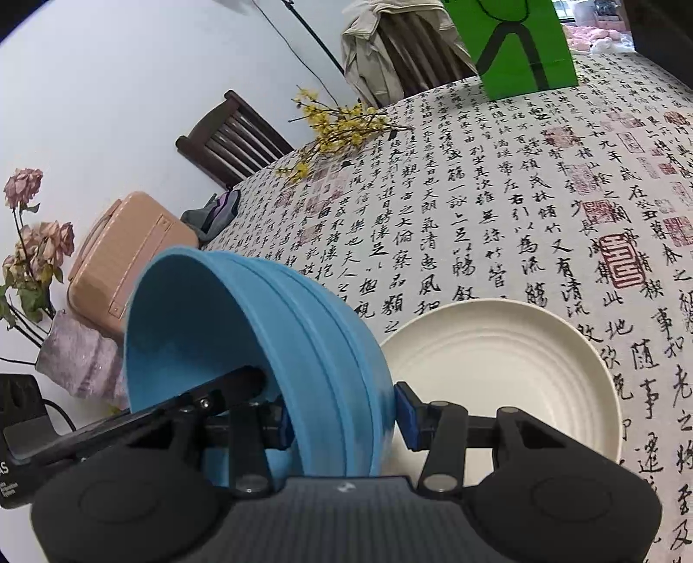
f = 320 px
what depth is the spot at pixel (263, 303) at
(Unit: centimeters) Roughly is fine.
9 centimeters.
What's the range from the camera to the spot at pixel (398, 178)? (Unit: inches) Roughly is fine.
18 inches.
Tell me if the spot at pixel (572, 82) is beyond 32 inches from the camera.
No.
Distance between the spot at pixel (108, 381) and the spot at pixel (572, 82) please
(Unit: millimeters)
996 millimeters.
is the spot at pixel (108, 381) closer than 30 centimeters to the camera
No.
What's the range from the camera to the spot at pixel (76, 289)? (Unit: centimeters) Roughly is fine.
49 centimeters.
